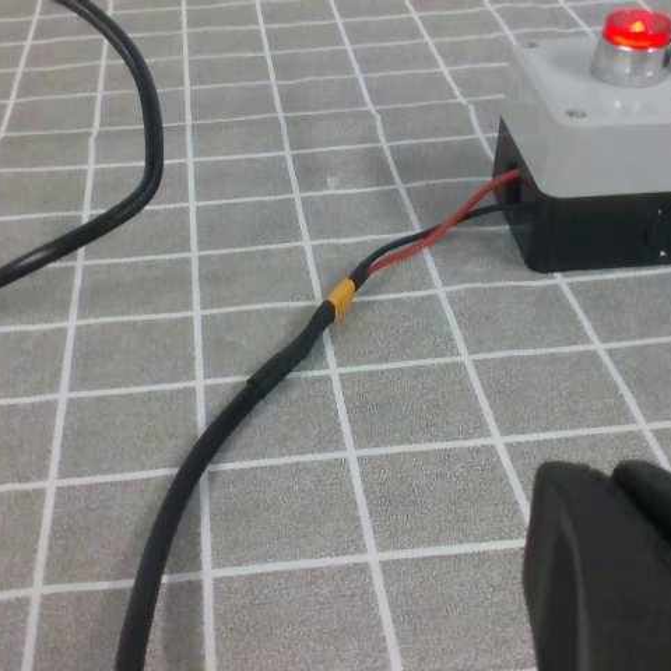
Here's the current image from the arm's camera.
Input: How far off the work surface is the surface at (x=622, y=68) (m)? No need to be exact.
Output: 0.07 m
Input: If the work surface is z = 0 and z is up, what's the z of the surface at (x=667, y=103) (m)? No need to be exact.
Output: 0.07 m
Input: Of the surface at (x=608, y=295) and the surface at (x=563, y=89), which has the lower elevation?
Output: The surface at (x=608, y=295)
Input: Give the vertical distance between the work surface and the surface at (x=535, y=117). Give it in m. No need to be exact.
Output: 0.06 m
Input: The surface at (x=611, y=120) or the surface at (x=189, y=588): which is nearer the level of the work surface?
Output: The surface at (x=189, y=588)
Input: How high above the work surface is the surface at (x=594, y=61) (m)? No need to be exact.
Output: 0.07 m
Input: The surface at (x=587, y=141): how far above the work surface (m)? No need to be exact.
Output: 0.06 m
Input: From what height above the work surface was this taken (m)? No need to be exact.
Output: 0.21 m
